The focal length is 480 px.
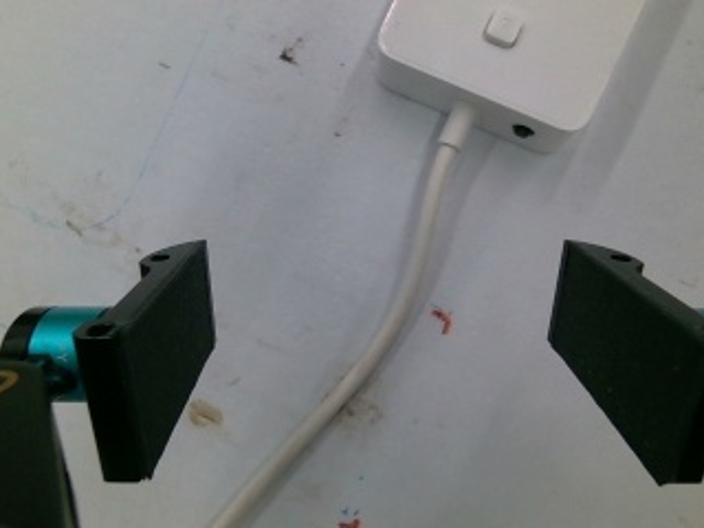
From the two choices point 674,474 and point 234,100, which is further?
point 234,100

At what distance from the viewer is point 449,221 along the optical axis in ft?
0.681

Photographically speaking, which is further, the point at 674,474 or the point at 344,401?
the point at 344,401

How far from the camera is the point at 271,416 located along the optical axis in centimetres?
20.8

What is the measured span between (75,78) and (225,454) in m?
0.188

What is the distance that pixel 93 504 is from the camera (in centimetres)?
21.1

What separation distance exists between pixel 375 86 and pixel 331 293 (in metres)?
0.094

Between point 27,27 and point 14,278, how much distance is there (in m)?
0.121

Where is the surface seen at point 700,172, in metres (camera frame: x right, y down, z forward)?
(0.146, -0.038, 0.202)

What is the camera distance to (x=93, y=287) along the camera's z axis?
0.216 m

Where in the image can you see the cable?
[392, 320]

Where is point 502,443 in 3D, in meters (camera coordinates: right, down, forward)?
(0.063, 0.075, 0.202)

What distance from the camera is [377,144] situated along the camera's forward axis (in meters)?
0.211

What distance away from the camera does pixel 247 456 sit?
0.683 ft

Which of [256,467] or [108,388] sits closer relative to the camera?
[108,388]

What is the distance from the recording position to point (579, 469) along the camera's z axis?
0.654ft

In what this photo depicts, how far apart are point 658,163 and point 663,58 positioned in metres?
0.046

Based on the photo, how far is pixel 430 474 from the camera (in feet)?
0.666
